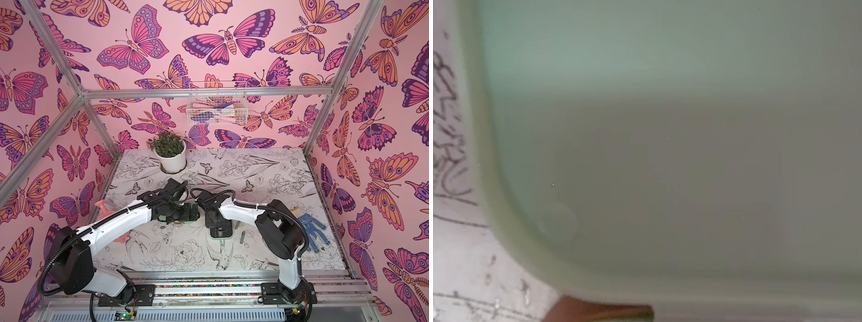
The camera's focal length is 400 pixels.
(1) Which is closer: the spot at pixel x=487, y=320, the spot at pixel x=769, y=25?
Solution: the spot at pixel x=769, y=25
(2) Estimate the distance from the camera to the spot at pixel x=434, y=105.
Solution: around 10 centimeters
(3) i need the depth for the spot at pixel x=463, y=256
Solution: around 10 centimeters
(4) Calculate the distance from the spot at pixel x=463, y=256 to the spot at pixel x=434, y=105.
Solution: around 3 centimeters
